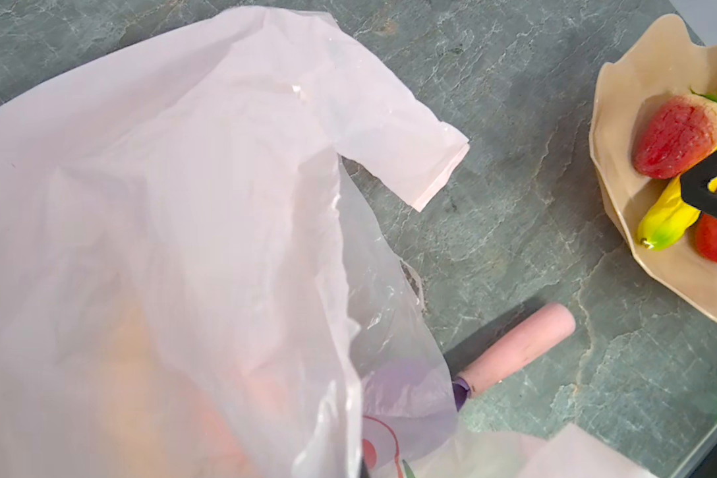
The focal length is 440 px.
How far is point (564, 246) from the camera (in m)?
0.366
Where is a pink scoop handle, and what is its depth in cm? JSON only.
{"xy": [548, 326], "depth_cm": 32.0}
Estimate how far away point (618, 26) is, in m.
0.451
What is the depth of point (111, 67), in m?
0.314
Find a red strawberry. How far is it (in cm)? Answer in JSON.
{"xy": [684, 131], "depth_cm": 35.0}
